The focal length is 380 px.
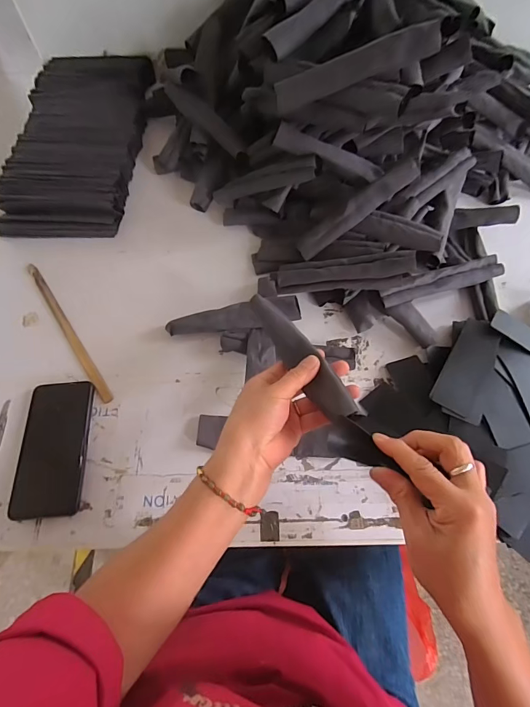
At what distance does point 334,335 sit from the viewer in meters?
0.542

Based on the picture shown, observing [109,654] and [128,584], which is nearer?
[109,654]

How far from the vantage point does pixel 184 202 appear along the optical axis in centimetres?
64.3

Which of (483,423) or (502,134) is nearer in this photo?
(483,423)

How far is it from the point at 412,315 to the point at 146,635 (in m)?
0.461

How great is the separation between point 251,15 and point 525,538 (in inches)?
30.06

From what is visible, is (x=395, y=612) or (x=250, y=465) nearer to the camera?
(x=250, y=465)

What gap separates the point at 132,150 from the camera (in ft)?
2.161

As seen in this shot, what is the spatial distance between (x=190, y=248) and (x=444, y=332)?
411mm

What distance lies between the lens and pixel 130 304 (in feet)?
1.868

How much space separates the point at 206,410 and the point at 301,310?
0.653 ft

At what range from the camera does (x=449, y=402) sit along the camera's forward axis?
17.67 inches

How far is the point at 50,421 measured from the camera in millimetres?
483

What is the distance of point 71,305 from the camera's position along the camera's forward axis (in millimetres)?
564

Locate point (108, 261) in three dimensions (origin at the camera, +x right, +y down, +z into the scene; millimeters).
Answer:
(-250, -147, 603)

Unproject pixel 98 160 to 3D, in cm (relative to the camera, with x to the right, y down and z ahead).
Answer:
(-27.2, -31.6, 61.7)

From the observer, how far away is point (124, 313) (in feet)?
1.841

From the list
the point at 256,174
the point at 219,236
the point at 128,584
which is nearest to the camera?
the point at 128,584

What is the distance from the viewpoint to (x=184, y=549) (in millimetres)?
307

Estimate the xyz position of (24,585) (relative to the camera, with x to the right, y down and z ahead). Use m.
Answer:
(-0.693, 0.669, 1.087)

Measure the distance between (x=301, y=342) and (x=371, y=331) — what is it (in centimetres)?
18.3

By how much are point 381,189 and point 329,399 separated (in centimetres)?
31.8

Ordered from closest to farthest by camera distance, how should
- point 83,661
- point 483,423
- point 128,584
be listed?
point 83,661, point 128,584, point 483,423
